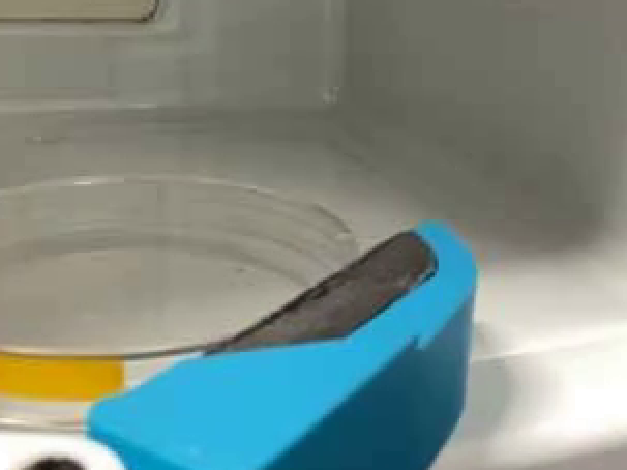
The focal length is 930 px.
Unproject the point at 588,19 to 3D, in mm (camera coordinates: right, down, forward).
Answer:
(69, -53, 227)

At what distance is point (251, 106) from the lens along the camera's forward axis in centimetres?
37.4

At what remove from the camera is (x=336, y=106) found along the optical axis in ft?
1.244

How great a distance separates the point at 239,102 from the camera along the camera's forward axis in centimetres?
37.3

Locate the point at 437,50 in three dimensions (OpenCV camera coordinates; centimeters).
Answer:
(4.1, -6.1, 30.4)

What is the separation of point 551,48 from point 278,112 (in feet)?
0.503

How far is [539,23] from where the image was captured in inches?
9.78

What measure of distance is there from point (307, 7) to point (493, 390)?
0.238m

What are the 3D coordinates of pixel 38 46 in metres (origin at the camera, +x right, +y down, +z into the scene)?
(-0.104, -0.071, 0.352)

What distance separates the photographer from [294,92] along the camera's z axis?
378 mm

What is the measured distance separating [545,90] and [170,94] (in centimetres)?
16.9

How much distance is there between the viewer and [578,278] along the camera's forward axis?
20.6 centimetres

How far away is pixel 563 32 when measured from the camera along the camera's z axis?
0.779ft

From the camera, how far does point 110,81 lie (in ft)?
1.186

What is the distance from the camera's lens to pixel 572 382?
16.6 cm
